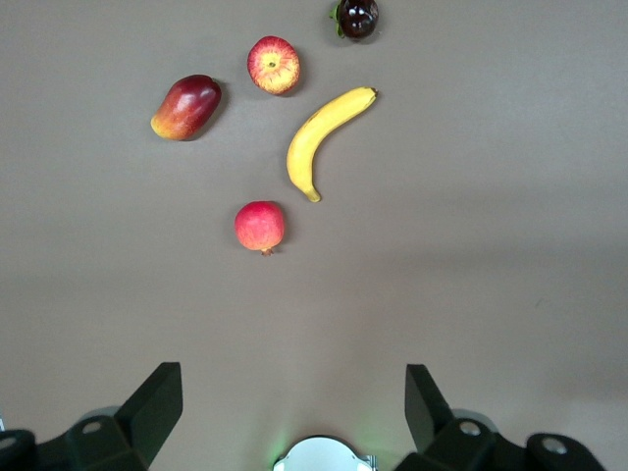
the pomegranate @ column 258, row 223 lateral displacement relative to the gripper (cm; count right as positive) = -7.9
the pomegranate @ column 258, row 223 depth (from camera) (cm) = 57.4
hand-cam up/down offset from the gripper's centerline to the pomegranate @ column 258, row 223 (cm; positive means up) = 5.1
